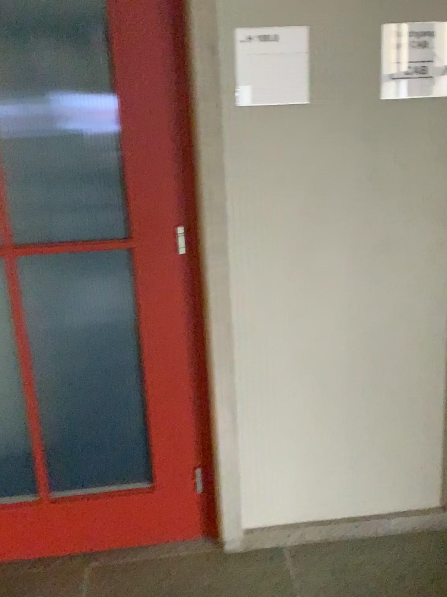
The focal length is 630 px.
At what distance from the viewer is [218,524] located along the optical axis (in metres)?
2.24

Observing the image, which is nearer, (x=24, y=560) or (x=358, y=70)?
(x=358, y=70)

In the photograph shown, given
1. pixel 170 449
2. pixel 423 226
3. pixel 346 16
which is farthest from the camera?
pixel 170 449

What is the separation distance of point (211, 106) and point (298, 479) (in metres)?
1.28

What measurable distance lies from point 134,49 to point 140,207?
459 millimetres

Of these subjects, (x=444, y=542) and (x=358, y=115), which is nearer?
(x=358, y=115)

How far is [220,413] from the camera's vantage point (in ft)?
6.88

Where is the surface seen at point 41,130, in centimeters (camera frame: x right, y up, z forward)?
(-54, 50, 192)

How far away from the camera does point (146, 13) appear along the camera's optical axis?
1833 mm

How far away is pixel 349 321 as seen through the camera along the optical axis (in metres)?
2.08

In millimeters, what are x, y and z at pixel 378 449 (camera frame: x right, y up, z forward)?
(546, -530, 2214)

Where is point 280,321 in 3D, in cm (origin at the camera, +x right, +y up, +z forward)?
(19, -7, 206)

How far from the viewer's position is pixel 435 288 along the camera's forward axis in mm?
2073

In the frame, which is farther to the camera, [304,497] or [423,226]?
[304,497]

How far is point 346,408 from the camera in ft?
7.08

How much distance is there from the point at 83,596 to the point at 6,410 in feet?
3.76

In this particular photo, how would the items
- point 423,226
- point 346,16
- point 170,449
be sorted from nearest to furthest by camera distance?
point 346,16 < point 423,226 < point 170,449

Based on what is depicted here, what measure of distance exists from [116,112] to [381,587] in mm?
1692

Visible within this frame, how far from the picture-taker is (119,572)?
2.16 m

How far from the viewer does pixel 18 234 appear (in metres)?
2.04

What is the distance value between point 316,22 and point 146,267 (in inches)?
34.9

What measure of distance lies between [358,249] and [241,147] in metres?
0.49

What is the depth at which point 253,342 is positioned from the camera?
6.79ft
